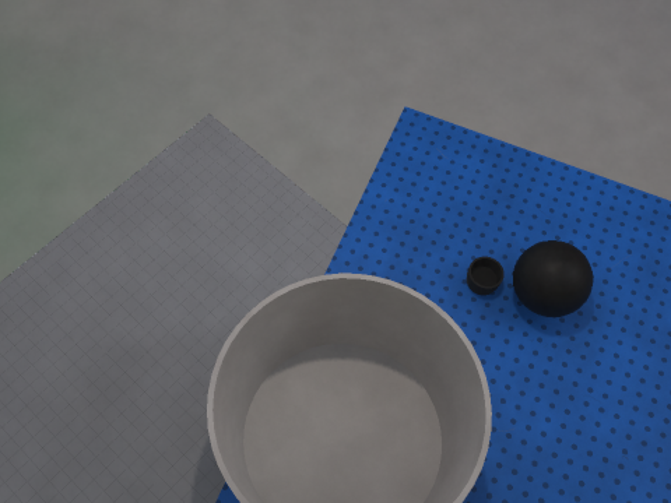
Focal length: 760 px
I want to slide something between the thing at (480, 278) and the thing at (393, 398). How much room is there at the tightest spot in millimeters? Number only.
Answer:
88
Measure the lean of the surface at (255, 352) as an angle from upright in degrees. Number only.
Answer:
7
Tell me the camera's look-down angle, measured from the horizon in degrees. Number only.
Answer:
64
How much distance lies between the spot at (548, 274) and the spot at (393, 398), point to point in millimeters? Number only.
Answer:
165
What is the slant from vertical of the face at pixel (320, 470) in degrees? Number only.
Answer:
90
